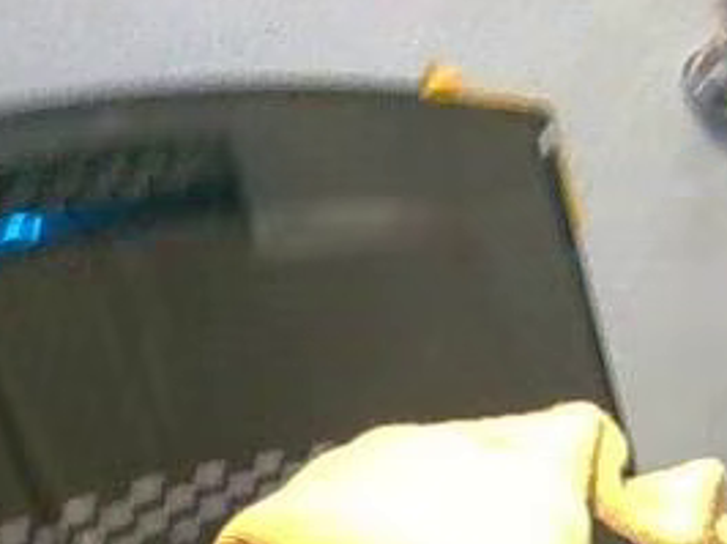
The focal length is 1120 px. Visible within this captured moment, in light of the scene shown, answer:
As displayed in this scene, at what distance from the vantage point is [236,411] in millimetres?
430

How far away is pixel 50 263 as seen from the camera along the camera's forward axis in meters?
0.408

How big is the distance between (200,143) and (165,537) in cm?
15.1

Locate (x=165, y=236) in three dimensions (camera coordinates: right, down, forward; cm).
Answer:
(-7.5, -1.3, 42.4)

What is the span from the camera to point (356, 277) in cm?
45.1

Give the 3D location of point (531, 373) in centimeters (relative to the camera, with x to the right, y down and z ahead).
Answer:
(7.2, 4.4, 47.5)

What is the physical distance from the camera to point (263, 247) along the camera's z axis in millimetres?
437

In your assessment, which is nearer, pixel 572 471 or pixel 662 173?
pixel 572 471

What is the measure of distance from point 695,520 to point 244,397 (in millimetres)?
341

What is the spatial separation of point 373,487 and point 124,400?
0.337 metres

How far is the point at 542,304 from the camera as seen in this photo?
18.87 inches

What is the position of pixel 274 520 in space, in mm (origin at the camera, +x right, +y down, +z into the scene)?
(-7, 21, 90)

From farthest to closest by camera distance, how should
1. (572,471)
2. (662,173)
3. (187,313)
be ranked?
(662,173), (187,313), (572,471)

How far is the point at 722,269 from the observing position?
0.737m

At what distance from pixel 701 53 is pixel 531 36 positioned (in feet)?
0.390

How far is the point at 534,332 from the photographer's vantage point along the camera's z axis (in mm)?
477

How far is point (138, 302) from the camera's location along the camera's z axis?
1.372ft

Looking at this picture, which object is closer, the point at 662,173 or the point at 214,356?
the point at 214,356

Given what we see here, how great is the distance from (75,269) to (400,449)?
0.330 m

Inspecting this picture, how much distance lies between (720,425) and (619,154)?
19.1 centimetres

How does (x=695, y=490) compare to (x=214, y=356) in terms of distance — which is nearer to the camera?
(x=695, y=490)

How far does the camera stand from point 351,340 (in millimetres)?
448

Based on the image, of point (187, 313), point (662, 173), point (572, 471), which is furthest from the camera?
point (662, 173)
